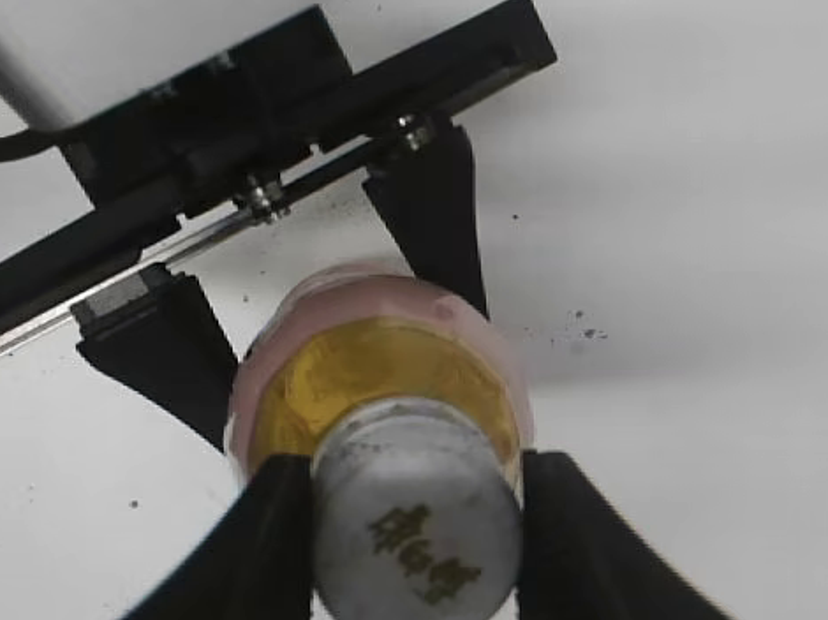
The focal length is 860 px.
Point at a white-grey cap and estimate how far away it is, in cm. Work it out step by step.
Pixel: (418, 518)
Endpoints: (316, 524), (520, 524)
Apparent size = 520 − 316 = 204 px
True size ≈ 2.5 cm
Depth = focal length × true size ÷ apparent size = 860 × 2.5 ÷ 204 = 10.5 cm
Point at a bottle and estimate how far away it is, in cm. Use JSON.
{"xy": [376, 374], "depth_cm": 14.0}
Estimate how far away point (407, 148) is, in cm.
20.6
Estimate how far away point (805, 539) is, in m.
0.384
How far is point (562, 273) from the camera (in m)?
0.360
